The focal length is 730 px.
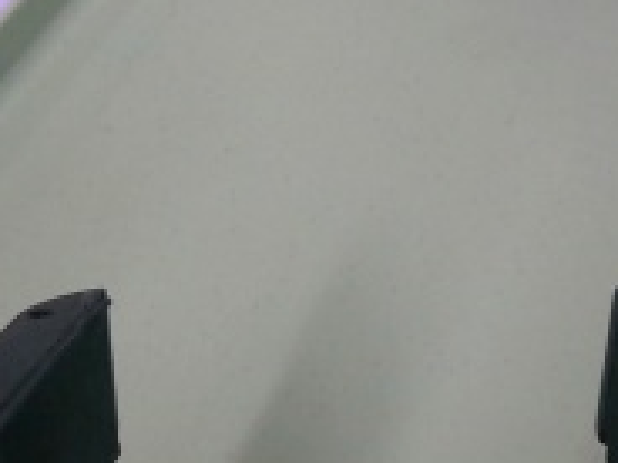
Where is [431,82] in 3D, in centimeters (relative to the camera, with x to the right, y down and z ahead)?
(3.5, -4.3, 21.4)

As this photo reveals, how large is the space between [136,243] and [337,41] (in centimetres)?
8.5

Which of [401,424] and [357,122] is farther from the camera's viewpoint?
[357,122]

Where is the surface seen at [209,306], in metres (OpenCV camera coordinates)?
(-0.024, 0.019, 0.178)

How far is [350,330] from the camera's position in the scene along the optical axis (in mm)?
178

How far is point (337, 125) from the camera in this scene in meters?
0.205

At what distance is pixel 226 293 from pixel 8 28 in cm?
9.7

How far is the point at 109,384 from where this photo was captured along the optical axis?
0.312 feet

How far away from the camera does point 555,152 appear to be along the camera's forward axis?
205 mm

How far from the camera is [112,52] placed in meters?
0.210

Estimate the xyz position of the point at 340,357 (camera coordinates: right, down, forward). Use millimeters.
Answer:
(8, 30, 174)

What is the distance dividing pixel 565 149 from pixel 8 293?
153 mm

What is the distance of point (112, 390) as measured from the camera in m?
0.097

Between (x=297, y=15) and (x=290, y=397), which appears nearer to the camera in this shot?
(x=290, y=397)

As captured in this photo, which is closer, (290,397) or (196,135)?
(290,397)

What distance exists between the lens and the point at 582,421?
17.0cm

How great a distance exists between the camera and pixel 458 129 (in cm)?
20.7

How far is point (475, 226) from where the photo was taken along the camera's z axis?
0.193 meters

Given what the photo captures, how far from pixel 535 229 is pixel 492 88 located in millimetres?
46

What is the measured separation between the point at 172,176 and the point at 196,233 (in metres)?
0.018

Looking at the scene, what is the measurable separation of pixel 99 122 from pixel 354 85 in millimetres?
72
